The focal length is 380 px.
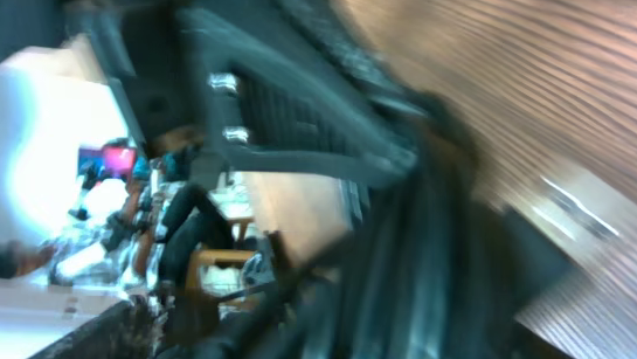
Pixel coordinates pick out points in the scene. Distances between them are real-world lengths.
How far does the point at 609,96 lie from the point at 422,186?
0.467ft

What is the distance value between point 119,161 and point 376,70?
3021mm

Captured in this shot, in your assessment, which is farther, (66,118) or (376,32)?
(66,118)

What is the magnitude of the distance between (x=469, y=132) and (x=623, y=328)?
0.13 metres

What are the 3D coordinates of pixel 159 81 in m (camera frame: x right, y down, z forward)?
(-0.054, -0.033, 0.127)

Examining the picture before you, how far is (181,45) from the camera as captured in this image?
0.394ft

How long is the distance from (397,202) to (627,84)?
14.9 centimetres

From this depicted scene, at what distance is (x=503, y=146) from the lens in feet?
0.74

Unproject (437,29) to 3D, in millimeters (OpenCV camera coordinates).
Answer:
(91, -114, 289)

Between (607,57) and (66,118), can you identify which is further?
(66,118)

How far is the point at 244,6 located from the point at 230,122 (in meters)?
0.04

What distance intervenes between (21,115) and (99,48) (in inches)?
146.20

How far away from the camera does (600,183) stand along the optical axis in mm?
179

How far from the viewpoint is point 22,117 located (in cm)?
297.7

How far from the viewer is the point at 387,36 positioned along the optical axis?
0.35 metres

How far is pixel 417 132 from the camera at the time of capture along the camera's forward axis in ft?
0.33

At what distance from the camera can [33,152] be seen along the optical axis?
2986mm

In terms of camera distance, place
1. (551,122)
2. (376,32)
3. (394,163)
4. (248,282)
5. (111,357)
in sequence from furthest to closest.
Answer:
(248,282) → (376,32) → (551,122) → (394,163) → (111,357)

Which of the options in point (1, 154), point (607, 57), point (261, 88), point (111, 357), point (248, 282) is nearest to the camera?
point (111, 357)

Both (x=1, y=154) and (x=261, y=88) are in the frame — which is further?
(x=1, y=154)

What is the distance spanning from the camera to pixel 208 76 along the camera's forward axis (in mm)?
123

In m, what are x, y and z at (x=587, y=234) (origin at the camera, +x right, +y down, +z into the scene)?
(0.128, 0.026, 0.181)

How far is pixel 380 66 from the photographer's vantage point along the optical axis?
0.11 meters
